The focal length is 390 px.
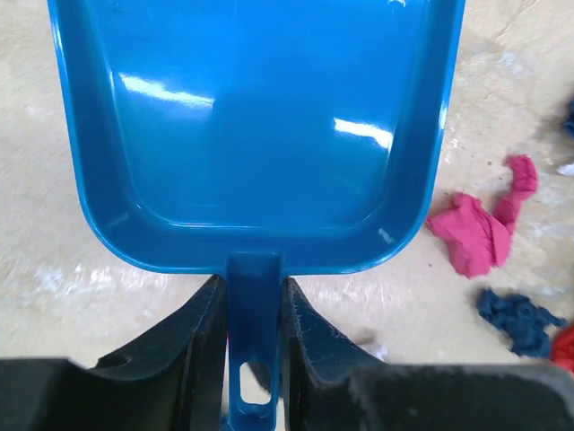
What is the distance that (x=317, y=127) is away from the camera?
137 millimetres

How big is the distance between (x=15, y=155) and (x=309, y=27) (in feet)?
0.60

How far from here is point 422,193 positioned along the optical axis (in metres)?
0.13

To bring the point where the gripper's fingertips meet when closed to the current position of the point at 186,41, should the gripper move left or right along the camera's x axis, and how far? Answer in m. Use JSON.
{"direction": "left", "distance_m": 0.021}

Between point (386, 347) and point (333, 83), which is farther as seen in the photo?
point (386, 347)

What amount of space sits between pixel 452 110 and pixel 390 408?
0.24 m

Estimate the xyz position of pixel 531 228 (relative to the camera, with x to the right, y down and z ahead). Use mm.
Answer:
(159, 8, 253)

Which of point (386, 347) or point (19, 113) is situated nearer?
point (19, 113)

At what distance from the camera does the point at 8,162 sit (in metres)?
0.21

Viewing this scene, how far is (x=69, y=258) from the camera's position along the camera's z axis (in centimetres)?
22.2

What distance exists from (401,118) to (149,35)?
0.09m

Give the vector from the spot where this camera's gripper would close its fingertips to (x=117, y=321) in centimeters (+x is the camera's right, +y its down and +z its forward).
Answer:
(-9.1, 3.9, 8.3)

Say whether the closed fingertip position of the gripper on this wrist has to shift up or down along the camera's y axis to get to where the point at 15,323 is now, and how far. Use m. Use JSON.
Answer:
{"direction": "down", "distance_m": 0.039}

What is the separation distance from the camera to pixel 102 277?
22.6cm

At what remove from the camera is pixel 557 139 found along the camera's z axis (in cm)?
24.6

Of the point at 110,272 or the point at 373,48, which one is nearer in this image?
the point at 373,48

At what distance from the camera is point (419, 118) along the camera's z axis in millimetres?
130

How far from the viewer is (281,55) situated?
0.432 feet

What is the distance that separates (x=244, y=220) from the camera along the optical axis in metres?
0.15

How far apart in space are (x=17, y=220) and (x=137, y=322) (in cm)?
9.1

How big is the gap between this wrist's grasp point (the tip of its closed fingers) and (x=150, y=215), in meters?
0.05

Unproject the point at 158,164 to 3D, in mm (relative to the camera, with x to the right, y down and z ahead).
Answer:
(-47, -19, 139)

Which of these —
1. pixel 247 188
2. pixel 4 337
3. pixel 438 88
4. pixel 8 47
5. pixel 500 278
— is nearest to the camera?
pixel 438 88

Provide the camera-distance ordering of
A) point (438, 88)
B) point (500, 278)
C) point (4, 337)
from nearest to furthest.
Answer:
point (438, 88)
point (4, 337)
point (500, 278)

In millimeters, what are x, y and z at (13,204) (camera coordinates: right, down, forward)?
(-157, -6, 214)

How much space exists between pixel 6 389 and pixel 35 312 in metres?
0.24
